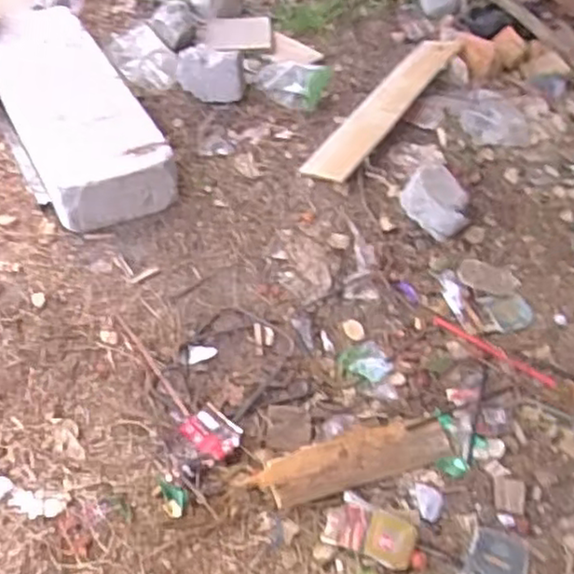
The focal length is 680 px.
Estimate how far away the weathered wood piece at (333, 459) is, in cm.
86.5
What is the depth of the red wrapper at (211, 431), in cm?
88.5
